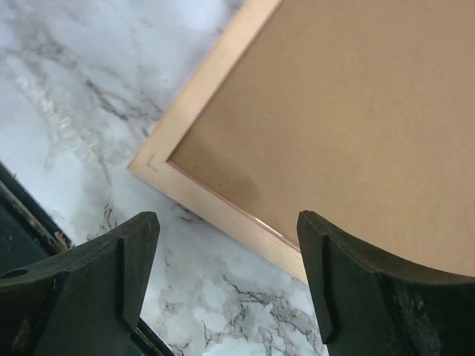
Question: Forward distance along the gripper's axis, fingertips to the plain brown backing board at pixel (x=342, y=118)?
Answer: About 8 centimeters

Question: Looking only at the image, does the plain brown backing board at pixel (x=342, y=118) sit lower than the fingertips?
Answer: No

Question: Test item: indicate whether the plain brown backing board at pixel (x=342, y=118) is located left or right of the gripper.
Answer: Right

